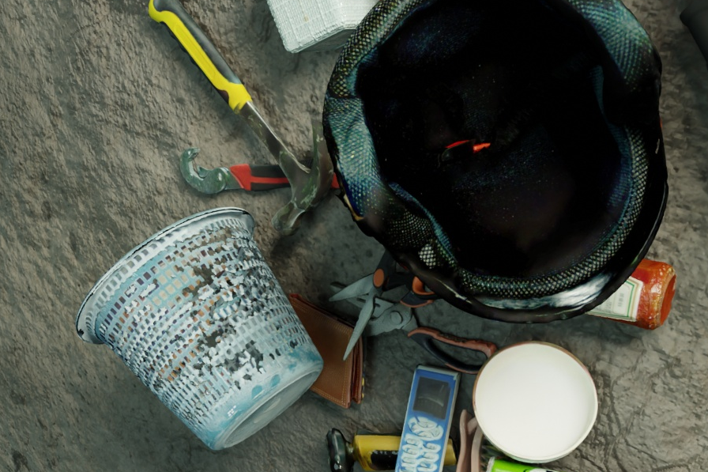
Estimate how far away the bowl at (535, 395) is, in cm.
68.9
